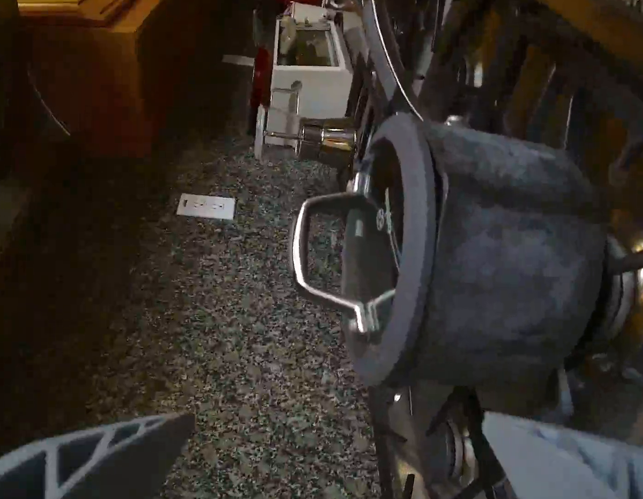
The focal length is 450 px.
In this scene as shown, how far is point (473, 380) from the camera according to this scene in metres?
0.229

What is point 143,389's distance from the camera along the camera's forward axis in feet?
1.994

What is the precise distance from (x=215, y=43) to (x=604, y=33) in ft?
5.171

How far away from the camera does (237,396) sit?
625mm

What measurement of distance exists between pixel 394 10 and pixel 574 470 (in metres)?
0.787

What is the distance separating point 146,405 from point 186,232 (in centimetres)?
36.7

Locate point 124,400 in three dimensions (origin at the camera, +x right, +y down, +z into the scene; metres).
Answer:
(-0.274, 0.205, 0.591)

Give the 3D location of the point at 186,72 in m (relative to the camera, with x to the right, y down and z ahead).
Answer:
(-0.410, -0.542, 1.371)

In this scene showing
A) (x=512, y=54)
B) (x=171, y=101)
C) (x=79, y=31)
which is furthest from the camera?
(x=171, y=101)

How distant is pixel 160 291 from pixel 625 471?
2.466ft

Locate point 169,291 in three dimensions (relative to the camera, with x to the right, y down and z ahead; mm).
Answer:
(-257, 68, 748)

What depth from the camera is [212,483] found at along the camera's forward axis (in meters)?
0.528

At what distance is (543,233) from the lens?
20.4 cm

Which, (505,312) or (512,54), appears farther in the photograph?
(512,54)

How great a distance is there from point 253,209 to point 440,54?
56.1 centimetres

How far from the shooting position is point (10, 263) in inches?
27.44

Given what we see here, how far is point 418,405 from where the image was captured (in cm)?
42.8

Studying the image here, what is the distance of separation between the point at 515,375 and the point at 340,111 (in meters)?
0.918

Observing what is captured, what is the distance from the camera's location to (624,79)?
0.218 meters

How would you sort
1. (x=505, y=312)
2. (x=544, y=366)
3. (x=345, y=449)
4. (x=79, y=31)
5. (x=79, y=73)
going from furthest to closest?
(x=79, y=73) > (x=79, y=31) > (x=345, y=449) > (x=544, y=366) > (x=505, y=312)

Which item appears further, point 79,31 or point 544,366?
point 79,31

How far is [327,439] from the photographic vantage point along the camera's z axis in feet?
1.964

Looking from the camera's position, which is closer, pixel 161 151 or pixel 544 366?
pixel 544 366
